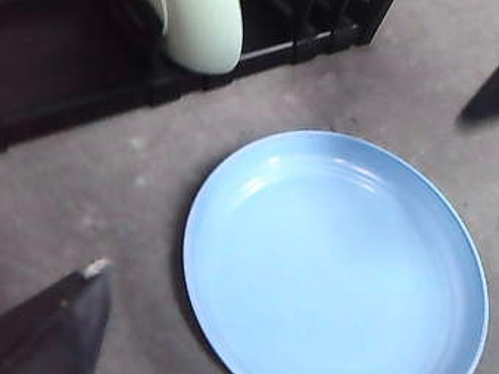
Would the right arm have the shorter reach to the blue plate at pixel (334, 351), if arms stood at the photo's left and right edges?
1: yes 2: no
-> 1
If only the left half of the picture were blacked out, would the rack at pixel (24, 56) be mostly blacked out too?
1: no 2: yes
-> 2
